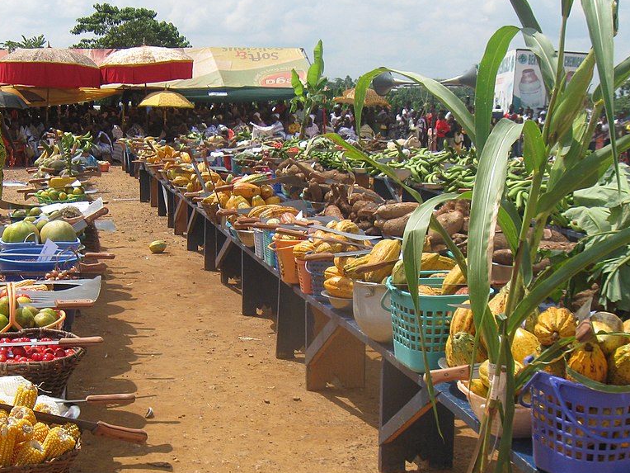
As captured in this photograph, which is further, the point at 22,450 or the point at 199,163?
the point at 199,163

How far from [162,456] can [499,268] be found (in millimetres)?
1911

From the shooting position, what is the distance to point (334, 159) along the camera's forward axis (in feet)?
28.2

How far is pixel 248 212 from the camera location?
6.80 m

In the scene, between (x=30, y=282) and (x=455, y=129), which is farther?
(x=455, y=129)

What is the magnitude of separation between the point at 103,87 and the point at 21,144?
5.35m

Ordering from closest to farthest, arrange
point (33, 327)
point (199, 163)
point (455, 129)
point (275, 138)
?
1. point (33, 327)
2. point (199, 163)
3. point (275, 138)
4. point (455, 129)

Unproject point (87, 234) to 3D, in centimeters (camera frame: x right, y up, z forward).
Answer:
(-210, 2, 753)

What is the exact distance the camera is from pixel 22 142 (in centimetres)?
2324

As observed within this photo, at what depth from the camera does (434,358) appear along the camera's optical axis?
10.5 ft

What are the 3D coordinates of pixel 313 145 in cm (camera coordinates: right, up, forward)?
(-2, 101, 935)

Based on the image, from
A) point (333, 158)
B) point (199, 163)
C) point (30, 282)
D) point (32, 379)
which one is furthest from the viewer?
point (199, 163)

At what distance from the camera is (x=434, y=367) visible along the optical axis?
319 cm

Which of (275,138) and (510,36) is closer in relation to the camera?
(510,36)

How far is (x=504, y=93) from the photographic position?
22486mm

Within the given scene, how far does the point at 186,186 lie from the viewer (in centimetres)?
956

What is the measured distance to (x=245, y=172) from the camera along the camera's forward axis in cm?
945

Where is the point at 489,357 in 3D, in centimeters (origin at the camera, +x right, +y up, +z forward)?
(49, -34, 236)

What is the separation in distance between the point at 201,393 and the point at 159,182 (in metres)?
8.49

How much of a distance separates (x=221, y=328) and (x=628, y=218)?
348 cm

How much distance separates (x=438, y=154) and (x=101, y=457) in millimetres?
5158

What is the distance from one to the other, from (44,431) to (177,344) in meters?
3.72

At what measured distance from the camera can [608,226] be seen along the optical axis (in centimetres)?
424
